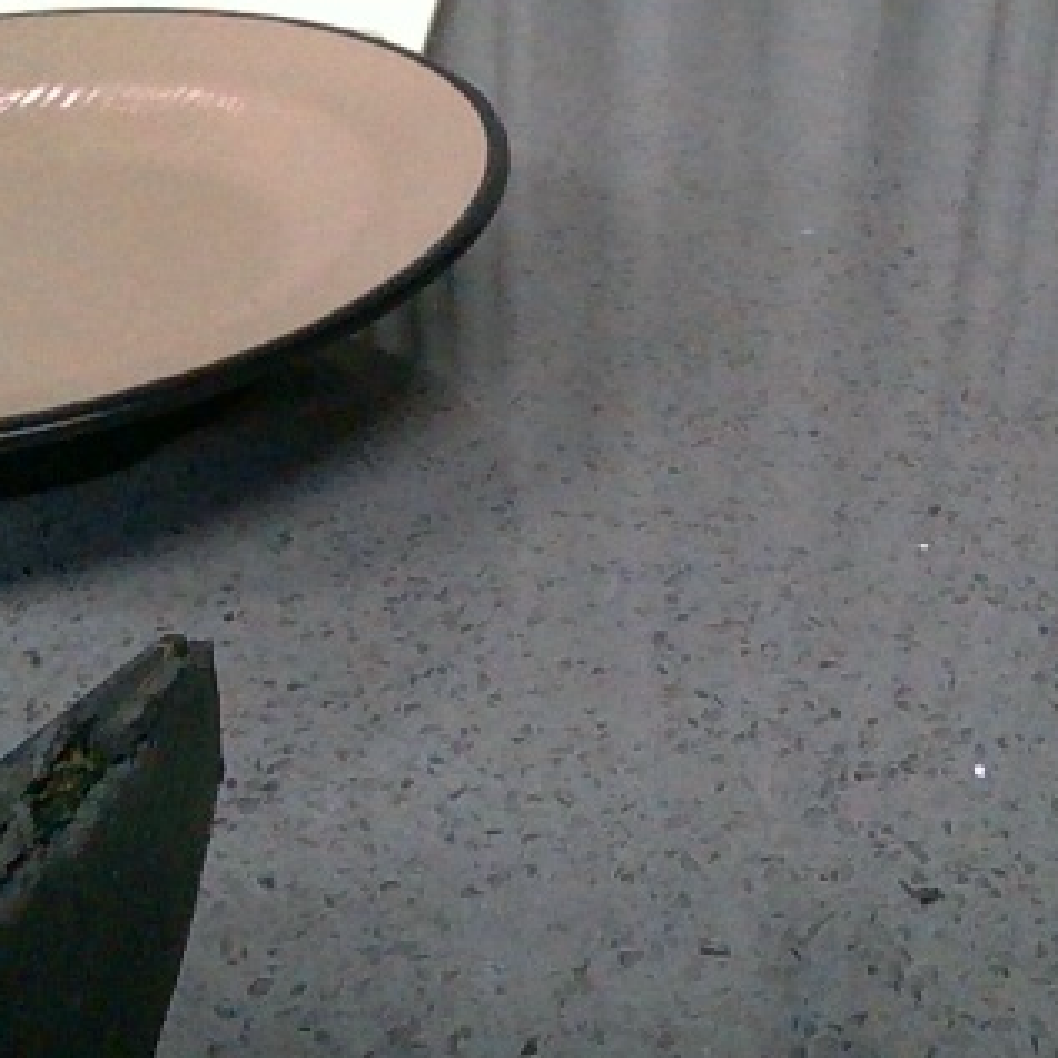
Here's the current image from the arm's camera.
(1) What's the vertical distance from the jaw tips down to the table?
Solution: around 8.5 cm
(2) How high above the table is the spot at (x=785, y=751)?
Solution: around 0.0 cm
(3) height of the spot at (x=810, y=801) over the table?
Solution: around 0.0 cm
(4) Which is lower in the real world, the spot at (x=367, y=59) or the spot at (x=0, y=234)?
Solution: the spot at (x=0, y=234)
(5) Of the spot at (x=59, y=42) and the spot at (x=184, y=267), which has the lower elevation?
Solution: the spot at (x=184, y=267)
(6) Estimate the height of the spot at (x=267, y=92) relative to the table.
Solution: around 4.1 cm
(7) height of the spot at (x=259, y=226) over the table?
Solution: around 2.6 cm
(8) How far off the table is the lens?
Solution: around 15.5 cm
